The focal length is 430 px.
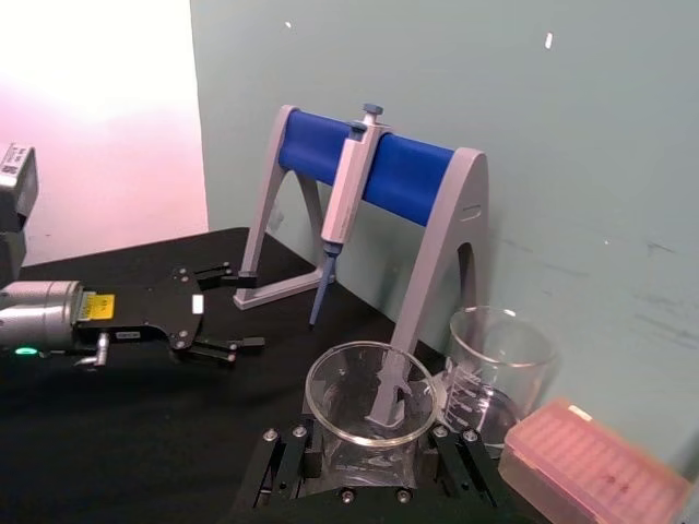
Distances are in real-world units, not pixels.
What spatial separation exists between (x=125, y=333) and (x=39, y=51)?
736mm

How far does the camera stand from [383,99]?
1.744 feet

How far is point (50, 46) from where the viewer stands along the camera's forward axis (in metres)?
0.796

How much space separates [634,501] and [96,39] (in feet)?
3.503

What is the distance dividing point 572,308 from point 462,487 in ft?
1.053

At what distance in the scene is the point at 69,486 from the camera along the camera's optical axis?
0.350 metres

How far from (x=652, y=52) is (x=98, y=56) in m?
0.930

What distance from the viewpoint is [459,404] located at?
395 mm

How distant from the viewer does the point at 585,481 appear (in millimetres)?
332

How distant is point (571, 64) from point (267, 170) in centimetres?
35.5

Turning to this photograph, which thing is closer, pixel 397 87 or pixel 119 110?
pixel 397 87

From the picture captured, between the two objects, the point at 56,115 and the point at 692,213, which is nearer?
the point at 692,213

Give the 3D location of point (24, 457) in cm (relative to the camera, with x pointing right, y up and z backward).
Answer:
(-27.9, -17.0, -36.9)

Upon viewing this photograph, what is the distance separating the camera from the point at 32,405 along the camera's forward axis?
42.2cm

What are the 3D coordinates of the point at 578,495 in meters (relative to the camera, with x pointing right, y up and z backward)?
(0.179, -0.180, -0.329)

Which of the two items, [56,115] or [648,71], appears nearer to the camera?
[648,71]

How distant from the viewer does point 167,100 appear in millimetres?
956

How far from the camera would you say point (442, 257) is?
1.200 feet

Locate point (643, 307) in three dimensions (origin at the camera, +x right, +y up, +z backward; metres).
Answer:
(0.245, -0.037, -0.352)

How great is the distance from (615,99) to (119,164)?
0.944 metres

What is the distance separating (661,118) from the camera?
314mm

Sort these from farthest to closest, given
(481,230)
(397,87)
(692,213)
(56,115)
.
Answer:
(56,115), (397,87), (481,230), (692,213)

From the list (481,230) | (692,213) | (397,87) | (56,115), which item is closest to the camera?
(692,213)
